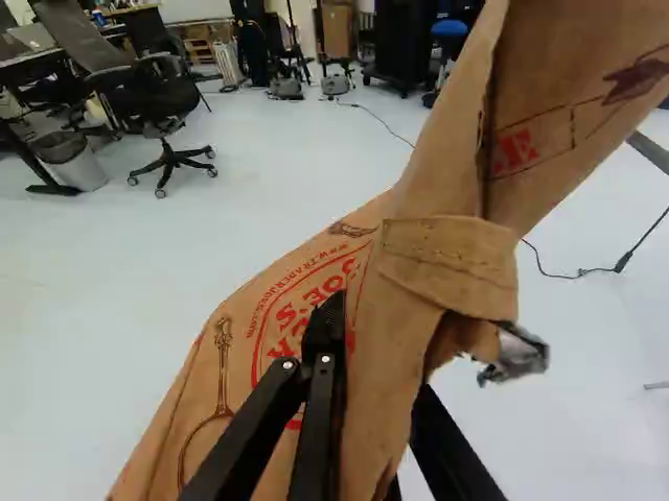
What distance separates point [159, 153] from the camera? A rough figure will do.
2.4 metres.
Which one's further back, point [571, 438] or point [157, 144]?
Point [157, 144].
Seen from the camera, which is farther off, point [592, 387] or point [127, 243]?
Point [127, 243].
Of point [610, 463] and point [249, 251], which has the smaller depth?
Point [610, 463].
